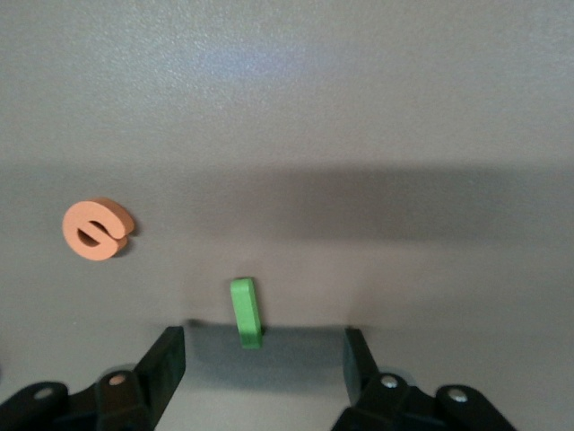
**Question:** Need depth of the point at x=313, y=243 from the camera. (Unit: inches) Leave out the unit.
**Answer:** 5.7

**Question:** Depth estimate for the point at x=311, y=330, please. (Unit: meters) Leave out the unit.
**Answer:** 0.155

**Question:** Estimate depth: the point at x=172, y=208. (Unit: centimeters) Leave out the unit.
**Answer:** 14.6

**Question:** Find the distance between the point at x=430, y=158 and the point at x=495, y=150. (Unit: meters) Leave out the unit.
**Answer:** 0.024

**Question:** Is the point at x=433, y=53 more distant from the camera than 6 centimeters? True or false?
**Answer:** True.

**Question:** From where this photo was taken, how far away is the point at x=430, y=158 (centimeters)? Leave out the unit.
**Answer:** 13.2

